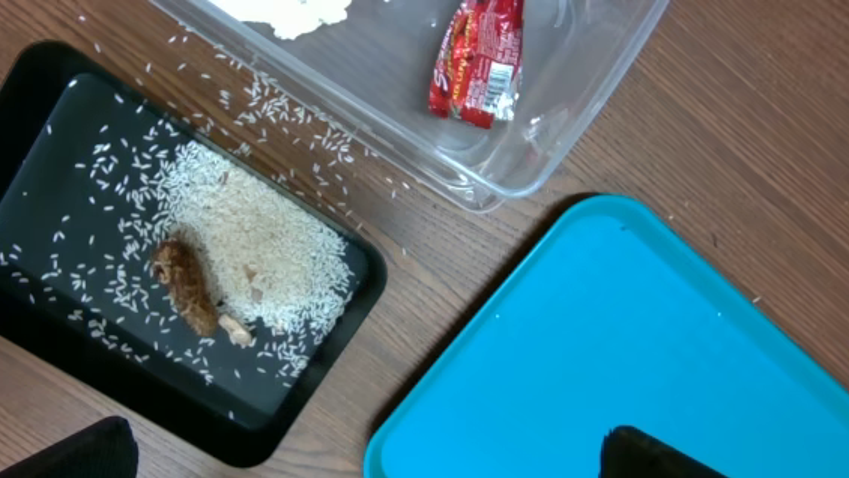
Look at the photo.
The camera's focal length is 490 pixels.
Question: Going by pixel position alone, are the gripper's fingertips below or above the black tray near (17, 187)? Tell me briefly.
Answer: In the frame, the gripper's fingertips are below the black tray near (17, 187).

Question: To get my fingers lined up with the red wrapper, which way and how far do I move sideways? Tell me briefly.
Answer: Around 7.0 cm right.

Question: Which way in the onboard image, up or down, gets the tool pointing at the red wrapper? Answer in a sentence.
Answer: That's a move up.

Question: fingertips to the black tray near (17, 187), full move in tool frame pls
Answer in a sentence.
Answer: It's 25.0 cm left, 2.3 cm down and 26.0 cm forward.

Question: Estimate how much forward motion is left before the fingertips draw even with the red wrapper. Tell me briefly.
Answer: Approx. 27.9 cm.

